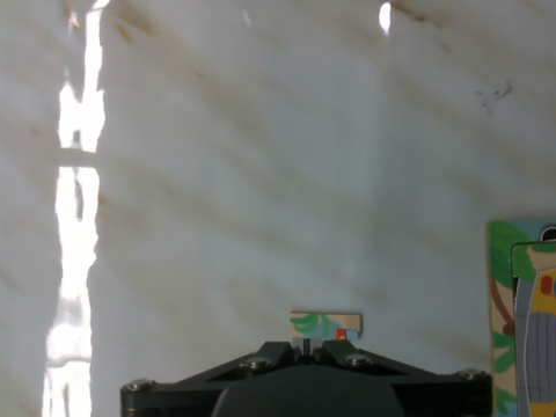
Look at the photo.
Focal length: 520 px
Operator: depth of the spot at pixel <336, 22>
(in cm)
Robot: About 29.9 cm
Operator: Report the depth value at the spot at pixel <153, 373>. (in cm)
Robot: About 31.5 cm
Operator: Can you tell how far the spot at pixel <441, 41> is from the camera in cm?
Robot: About 29.3 cm
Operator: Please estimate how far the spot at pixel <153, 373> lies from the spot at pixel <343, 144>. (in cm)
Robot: About 17.4 cm
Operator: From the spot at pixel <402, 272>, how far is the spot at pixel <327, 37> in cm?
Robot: About 14.2 cm
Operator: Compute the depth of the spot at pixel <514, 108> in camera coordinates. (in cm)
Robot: About 28.9 cm
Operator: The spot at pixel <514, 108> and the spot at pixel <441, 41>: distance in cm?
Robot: About 5.6 cm
